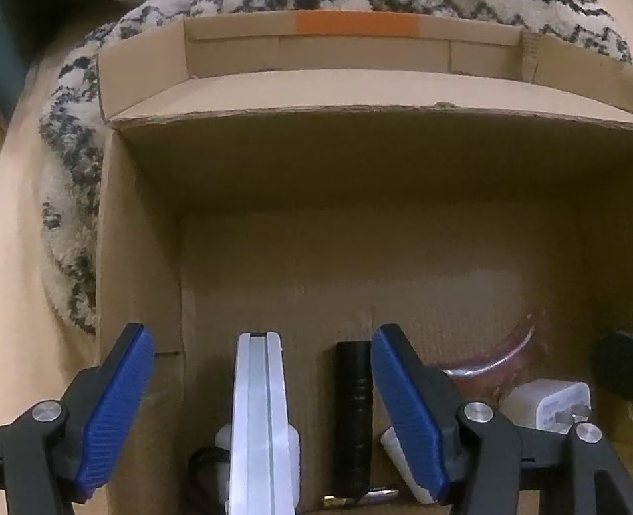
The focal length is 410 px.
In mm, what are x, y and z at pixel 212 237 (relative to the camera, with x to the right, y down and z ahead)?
(-59, -11, 227)

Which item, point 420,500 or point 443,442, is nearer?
point 443,442

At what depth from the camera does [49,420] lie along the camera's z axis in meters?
0.06

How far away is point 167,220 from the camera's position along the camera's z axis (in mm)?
198

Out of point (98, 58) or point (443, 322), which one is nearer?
point (98, 58)

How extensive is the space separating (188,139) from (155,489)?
146mm

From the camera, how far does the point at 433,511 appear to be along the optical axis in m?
0.19

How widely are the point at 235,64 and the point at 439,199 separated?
17.6 centimetres

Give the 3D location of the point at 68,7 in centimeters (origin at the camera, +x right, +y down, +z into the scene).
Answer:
(-35.1, -35.9, 43.0)

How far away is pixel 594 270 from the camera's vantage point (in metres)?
0.24

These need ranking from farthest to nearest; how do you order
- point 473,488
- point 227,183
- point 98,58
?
point 227,183
point 98,58
point 473,488

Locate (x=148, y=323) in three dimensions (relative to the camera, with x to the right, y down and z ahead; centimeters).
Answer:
(-6.9, 2.9, 16.1)

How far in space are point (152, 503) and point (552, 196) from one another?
0.947 feet

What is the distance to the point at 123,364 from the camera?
9.0 cm

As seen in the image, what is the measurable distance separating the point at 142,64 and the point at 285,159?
0.278 ft

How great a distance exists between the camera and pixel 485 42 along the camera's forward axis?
0.29 meters

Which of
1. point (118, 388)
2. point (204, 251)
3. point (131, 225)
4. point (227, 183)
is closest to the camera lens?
point (118, 388)

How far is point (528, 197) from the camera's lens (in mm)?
244

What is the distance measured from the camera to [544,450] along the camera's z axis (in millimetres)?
72

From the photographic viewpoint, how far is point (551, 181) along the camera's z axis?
220 mm

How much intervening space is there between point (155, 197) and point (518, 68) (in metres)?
0.31

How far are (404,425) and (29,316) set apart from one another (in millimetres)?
258

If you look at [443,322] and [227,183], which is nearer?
[227,183]
